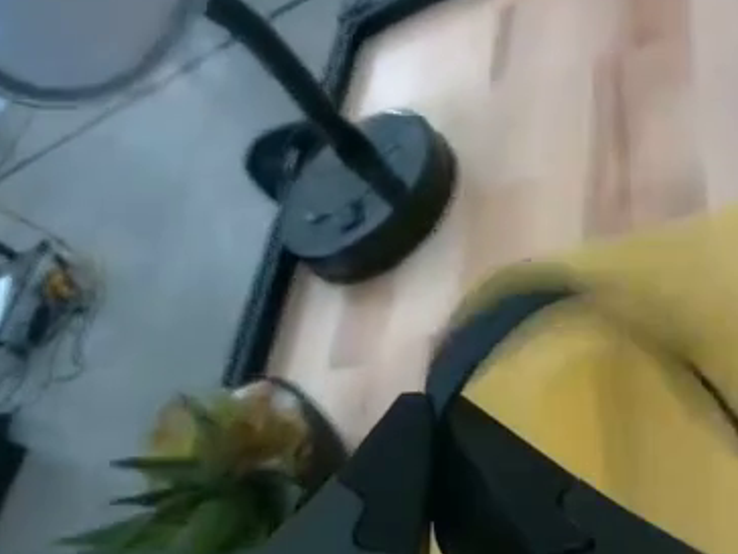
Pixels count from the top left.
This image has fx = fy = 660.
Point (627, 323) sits 28.3 cm from the camera.
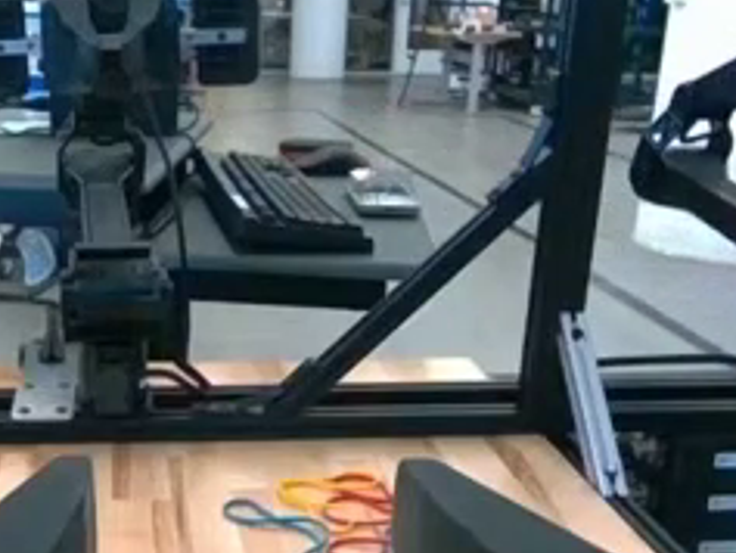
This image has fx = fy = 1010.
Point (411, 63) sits 479.4 cm from the camera.
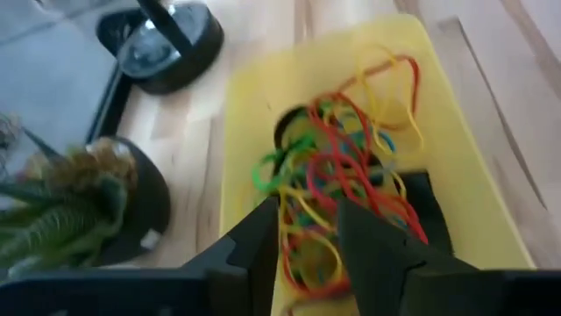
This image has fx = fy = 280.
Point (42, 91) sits 230.5 cm from the camera.
